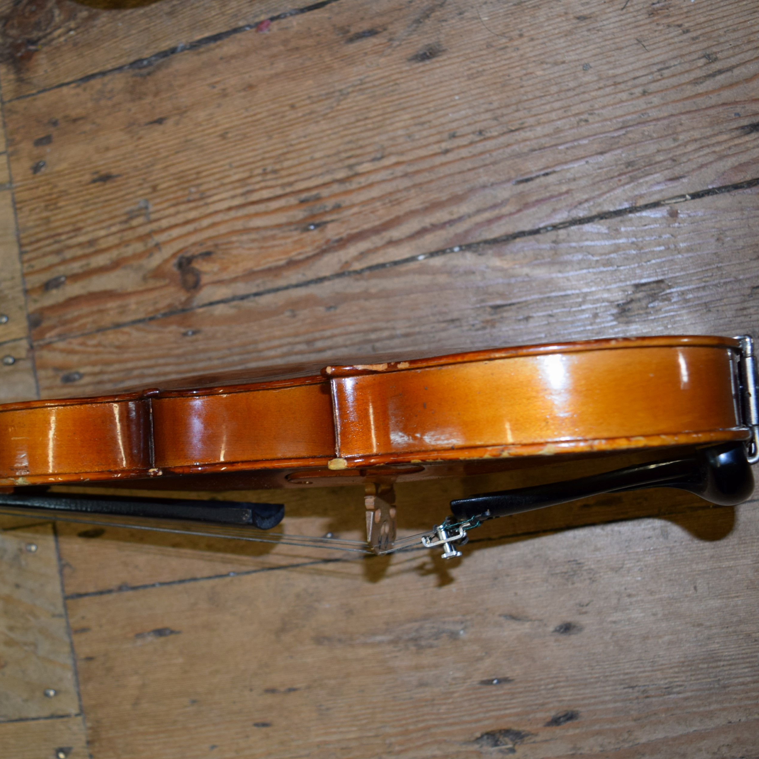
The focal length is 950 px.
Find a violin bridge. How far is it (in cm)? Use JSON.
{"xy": [380, 515], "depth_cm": 43.0}
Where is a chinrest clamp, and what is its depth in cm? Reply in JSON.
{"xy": [750, 397], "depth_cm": 37.0}
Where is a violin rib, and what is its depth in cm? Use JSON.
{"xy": [380, 421], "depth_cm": 35.7}
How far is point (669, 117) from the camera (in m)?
0.457
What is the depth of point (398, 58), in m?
0.478
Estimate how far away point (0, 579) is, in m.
0.526
